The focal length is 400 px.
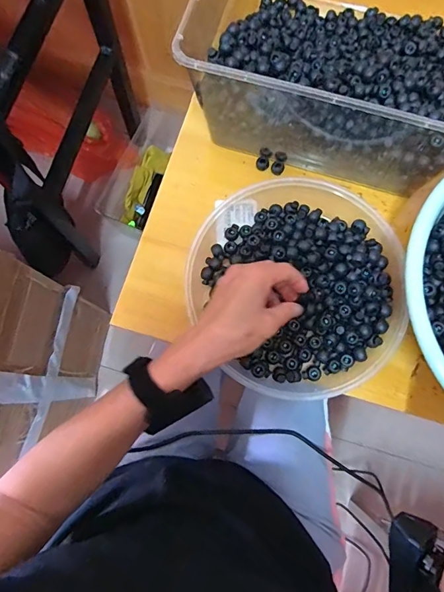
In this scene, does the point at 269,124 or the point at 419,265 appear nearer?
the point at 419,265

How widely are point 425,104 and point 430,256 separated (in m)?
0.172

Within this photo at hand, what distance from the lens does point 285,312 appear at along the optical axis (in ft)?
1.203

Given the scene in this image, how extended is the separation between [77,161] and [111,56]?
1.087 feet

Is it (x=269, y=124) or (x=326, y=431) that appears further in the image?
(x=326, y=431)

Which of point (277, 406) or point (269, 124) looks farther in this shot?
point (277, 406)

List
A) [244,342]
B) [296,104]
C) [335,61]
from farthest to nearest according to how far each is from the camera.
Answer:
1. [335,61]
2. [296,104]
3. [244,342]

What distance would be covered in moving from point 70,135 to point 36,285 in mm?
294

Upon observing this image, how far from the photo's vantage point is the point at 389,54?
475mm

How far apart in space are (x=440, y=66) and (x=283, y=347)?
37.6 cm

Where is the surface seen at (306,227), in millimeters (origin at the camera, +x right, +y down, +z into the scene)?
(94, -76, 443)

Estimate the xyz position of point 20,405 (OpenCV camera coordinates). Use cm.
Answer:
(-31.0, 16.9, 61.2)

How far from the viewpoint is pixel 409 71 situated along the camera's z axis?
45.1cm

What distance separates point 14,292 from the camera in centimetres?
55.7

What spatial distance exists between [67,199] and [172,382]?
85.4 centimetres

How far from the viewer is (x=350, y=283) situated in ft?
1.372

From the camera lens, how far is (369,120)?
428 millimetres

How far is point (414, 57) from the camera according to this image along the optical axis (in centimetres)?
46.7

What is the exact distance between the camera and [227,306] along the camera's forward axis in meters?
0.328

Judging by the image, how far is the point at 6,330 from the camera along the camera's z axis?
55.1cm

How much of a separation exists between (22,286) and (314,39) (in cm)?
51.1

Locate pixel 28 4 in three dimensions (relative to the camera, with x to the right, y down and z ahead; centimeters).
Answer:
(-26.5, -39.9, 54.4)

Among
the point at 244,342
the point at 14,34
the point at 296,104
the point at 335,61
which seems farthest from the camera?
the point at 14,34
